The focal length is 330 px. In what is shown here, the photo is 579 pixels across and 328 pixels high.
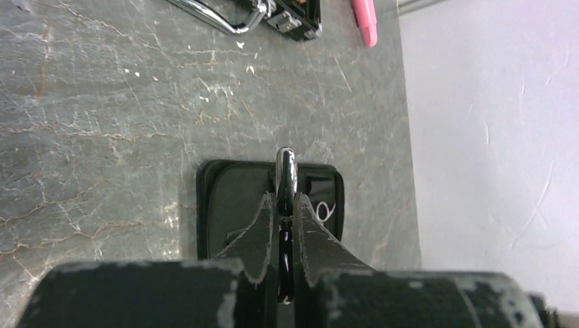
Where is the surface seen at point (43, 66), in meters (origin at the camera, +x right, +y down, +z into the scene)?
(-0.132, -0.052, 0.175)

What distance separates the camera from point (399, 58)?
31.01 inches

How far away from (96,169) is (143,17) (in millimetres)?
112

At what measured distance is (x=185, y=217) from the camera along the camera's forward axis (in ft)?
0.788

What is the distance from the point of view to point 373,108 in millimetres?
598

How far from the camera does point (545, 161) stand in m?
0.679

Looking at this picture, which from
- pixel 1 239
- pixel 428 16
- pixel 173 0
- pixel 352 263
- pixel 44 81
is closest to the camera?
pixel 352 263

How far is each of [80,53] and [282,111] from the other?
0.201m

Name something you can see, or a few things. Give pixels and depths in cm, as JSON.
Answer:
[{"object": "scissors", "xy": [286, 178], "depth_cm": 13.3}, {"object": "pouch", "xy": [231, 203], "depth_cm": 26.6}]

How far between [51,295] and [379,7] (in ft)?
2.577

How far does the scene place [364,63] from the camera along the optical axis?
1.908 ft

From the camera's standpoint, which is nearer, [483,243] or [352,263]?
[352,263]

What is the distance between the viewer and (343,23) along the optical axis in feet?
1.719

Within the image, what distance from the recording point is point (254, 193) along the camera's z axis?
289 millimetres

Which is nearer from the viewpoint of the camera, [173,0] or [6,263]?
[6,263]

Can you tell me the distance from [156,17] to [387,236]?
0.506m

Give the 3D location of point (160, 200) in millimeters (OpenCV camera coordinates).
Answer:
(-88, 25, 225)

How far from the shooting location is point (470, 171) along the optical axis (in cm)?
75.8
